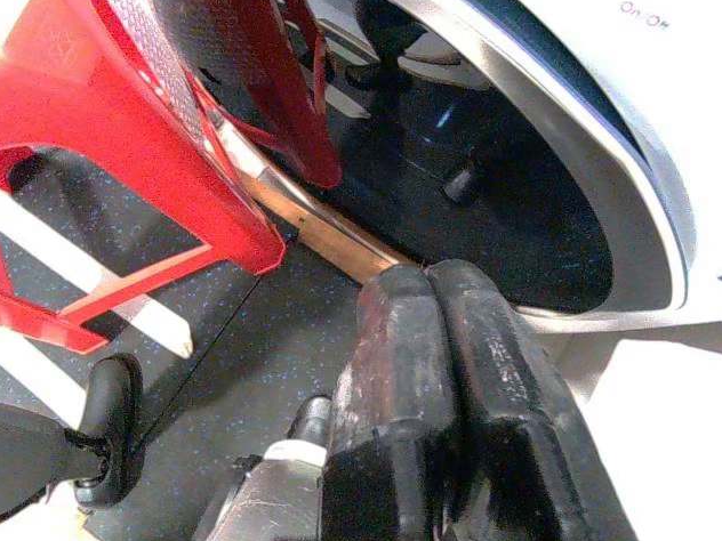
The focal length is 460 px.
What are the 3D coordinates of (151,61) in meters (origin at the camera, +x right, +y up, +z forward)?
(-0.158, 0.159, 0.342)

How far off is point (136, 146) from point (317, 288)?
363 mm

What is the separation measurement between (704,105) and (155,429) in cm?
68.7

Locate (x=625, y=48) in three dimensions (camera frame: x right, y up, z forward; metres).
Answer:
(0.096, 0.080, 0.163)

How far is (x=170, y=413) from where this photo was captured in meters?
0.641

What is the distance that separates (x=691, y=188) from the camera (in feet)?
0.658

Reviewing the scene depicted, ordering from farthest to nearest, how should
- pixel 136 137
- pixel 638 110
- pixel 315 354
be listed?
pixel 315 354
pixel 136 137
pixel 638 110

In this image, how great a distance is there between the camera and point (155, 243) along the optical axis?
2.260 feet

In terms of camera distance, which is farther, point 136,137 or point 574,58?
point 136,137

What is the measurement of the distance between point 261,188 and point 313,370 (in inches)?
11.81

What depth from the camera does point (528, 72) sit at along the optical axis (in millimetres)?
183

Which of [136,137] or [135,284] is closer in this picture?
[136,137]

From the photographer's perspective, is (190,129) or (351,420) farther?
(190,129)

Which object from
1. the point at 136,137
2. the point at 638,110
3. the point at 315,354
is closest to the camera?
the point at 638,110

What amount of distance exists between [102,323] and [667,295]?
68.6 cm

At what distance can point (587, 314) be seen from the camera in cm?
35.9

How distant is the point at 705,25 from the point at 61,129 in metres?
0.351

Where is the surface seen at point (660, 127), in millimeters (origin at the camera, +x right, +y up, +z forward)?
(121, 58, 183)

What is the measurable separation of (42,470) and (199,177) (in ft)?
1.051

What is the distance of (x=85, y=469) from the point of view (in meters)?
0.526

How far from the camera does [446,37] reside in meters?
0.194

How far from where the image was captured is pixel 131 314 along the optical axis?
665 mm

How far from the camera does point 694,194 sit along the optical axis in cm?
20.2
